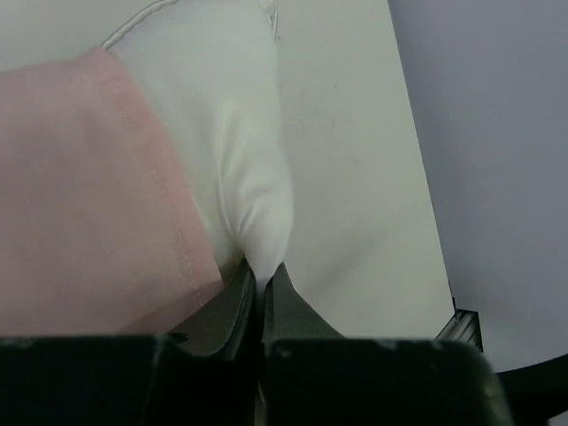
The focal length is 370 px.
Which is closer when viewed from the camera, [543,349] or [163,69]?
[163,69]

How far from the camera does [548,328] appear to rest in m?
0.658

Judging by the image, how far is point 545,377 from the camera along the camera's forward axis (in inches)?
7.91

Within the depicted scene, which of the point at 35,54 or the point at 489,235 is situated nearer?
the point at 35,54

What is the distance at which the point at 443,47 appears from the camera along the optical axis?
24.20 inches

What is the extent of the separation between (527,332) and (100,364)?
2.718 feet

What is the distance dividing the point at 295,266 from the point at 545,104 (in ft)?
1.444

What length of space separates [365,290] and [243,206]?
1.364 feet

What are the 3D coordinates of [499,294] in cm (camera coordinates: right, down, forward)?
(40.3, 15.2, 70.0)

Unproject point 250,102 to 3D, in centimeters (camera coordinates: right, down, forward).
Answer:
(-1.5, -5.0, 17.0)

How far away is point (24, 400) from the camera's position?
30 millimetres

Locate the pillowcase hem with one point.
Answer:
(84, 200)

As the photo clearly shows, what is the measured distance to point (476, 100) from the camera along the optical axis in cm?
60.9

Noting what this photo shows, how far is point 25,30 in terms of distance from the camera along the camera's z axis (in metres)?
0.269

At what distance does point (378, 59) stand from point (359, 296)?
356mm

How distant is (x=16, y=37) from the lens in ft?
0.871

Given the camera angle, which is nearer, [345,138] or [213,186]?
[213,186]

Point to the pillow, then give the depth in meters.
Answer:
(235, 133), 0.163 meters

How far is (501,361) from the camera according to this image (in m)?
0.746
